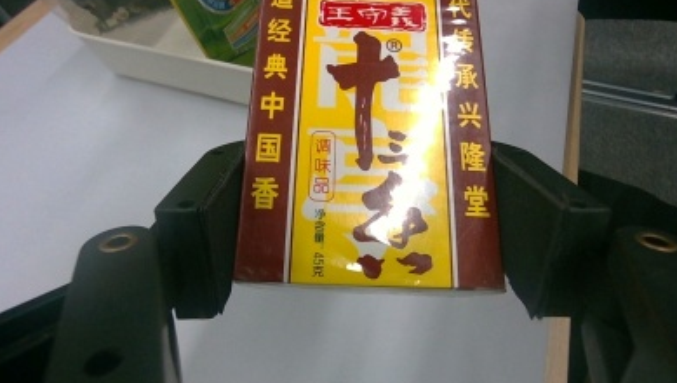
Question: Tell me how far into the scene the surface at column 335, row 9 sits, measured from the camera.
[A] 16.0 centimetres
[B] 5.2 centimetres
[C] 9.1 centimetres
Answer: C

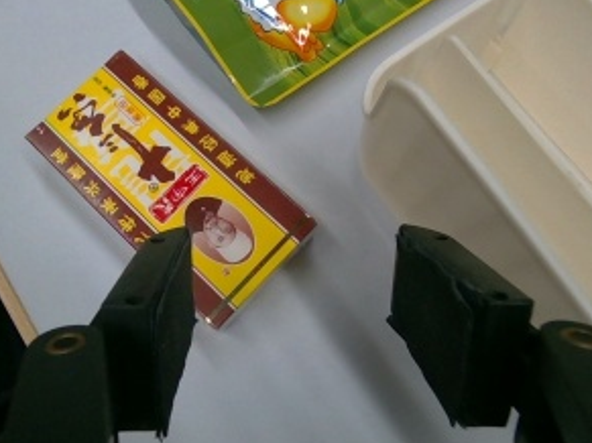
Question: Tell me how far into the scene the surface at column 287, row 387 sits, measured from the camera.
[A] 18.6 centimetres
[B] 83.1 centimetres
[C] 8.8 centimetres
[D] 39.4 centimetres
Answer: A

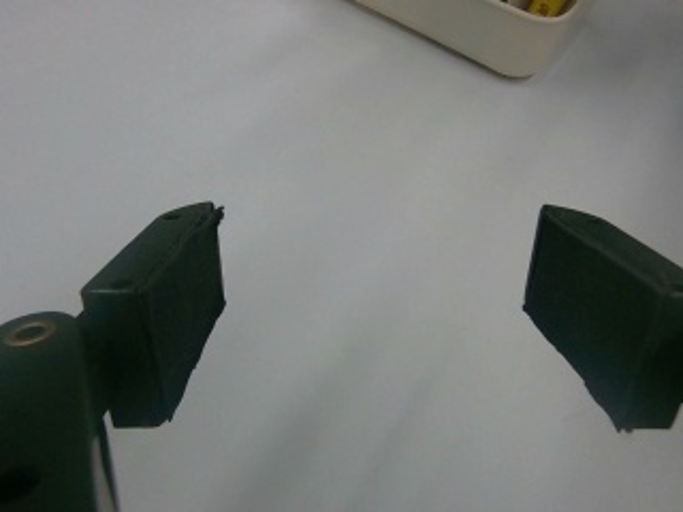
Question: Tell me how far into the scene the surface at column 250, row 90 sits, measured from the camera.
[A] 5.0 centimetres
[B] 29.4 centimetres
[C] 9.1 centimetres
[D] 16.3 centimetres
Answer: B

